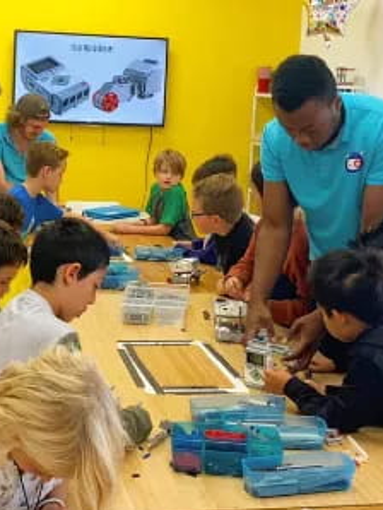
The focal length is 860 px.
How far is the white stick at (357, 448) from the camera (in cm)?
183.9
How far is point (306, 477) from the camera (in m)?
1.63
